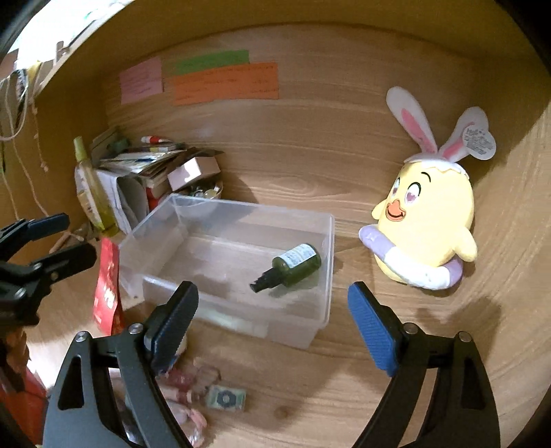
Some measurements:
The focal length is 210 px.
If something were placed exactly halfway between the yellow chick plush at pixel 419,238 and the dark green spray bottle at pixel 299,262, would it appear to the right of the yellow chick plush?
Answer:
no
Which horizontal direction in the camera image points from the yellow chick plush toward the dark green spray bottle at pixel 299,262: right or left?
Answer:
left
